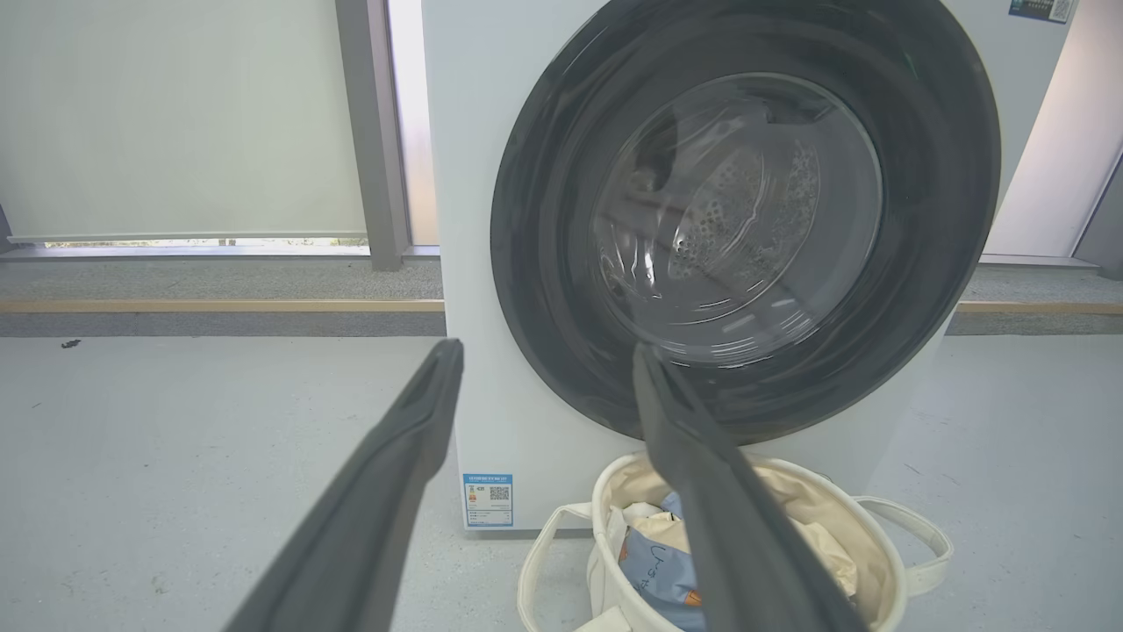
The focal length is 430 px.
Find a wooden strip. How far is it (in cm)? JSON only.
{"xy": [218, 305], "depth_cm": 119.8}
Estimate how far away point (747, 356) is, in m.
0.493
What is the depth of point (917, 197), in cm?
39.5
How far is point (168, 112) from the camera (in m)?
1.109
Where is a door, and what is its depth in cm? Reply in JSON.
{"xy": [745, 219], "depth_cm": 45.9}
